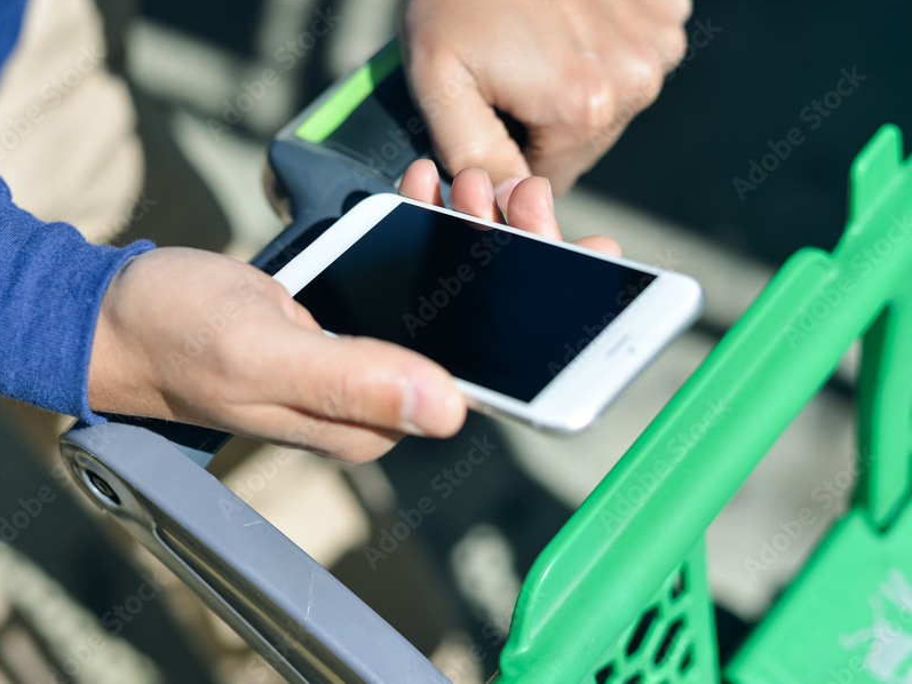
How far is the white smartphone from where the picture was taken? [centimetres] A rough figure will do.
40

What distance separates the surface at column 238, row 313 from the camera? [centimetres] A rough figure will do.
37

Find the depth of the surface at column 600, row 571. [centimetres] A rough figure will do.
37

what depth is the surface at column 325, row 272 at
[centimetres] A rough figure will do.
42

Camera-to-surface at column 33, row 370 range? [centimetres] A rough figure will do.
37

Length of the straight line joining the white smartphone @ column 492, row 304 and the surface at column 33, row 370? [centimetres] A rough figure will do.
15

